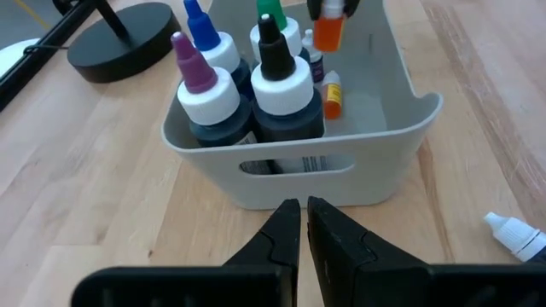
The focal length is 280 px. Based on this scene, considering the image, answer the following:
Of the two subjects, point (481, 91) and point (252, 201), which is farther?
point (481, 91)

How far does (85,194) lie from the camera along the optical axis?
0.797 ft

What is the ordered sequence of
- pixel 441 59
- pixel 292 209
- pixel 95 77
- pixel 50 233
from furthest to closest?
pixel 95 77, pixel 441 59, pixel 50 233, pixel 292 209

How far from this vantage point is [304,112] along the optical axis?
0.436 feet

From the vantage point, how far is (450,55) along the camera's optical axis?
24.9 centimetres

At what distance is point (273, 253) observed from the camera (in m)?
0.063

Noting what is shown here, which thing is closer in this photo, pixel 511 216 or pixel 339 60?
pixel 511 216

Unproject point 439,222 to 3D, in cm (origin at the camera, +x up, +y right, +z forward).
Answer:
(-3.9, 9.9, 16.6)

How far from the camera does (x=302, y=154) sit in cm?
13.3

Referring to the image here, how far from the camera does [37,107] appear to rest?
1.154 feet

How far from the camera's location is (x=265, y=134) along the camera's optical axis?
0.141m

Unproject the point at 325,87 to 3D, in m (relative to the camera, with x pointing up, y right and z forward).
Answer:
(0.059, 0.043, 0.235)

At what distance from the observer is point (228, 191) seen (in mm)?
172

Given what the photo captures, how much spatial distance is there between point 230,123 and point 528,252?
160 mm

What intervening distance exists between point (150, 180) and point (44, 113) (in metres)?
0.219

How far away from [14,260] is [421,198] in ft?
1.006

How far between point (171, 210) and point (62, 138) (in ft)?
0.612

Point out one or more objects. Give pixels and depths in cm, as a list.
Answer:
- small orange bottle (328, 31): 16.8 cm
